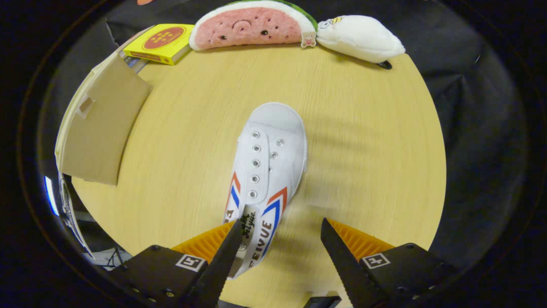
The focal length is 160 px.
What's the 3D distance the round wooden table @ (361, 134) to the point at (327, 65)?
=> Straight-line distance, the round wooden table @ (361, 134) to the point at (327, 65): 18.2 centimeters.
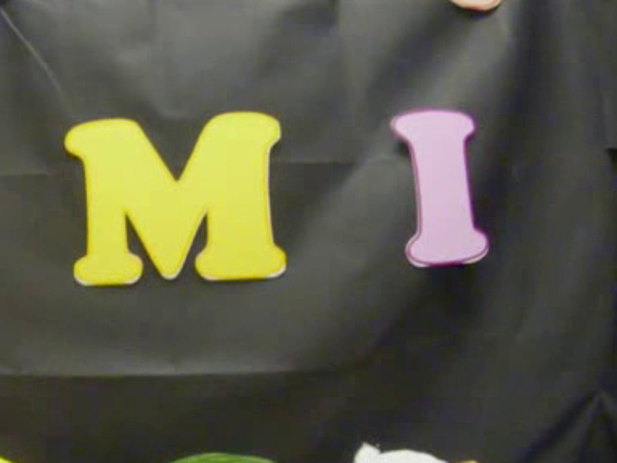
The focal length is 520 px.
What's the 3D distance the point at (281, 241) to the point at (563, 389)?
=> Straight-line distance, the point at (281, 241) to the point at (563, 389): 69.6 centimeters.
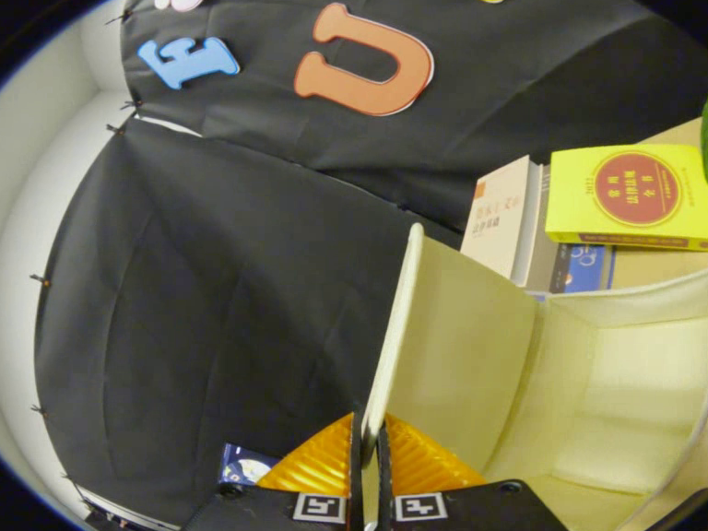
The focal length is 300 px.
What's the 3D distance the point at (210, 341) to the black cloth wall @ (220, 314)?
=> Straight-line distance, the point at (210, 341) to the black cloth wall @ (220, 314): 10.3 centimeters.
